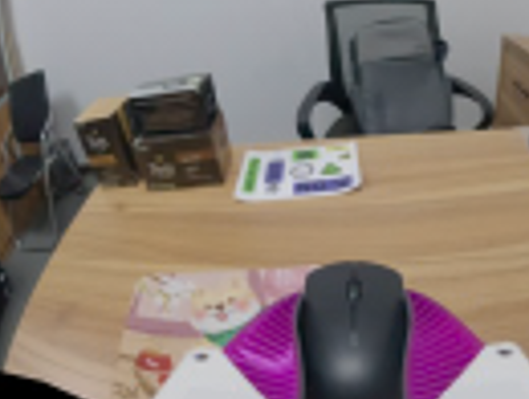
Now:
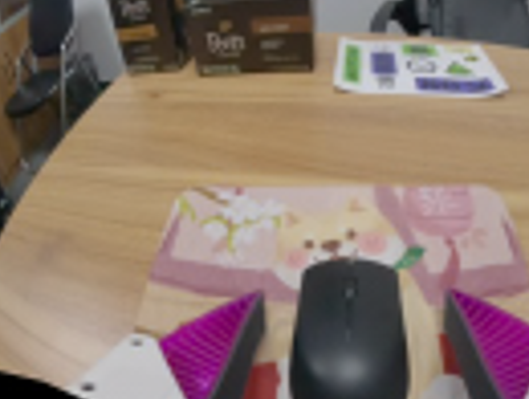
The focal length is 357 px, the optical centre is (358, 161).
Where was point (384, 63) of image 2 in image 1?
[275, 171]
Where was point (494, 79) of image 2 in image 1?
[354, 175]
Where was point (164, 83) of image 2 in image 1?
[126, 197]
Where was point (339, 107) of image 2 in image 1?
[237, 213]
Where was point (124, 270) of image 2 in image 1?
[111, 324]
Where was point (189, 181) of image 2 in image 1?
[144, 270]
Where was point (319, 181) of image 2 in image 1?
[217, 268]
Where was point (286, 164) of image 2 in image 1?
[200, 258]
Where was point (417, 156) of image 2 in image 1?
[280, 247]
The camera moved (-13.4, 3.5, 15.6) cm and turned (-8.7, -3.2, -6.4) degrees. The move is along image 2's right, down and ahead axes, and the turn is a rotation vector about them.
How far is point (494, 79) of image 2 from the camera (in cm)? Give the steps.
Match in image 1: (354, 175)
Lens distortion: too large to triangulate
Depth ~ 39.9 cm
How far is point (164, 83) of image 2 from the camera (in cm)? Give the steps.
Match in image 1: (126, 197)
Lens distortion: too large to triangulate
Depth ~ 40.1 cm
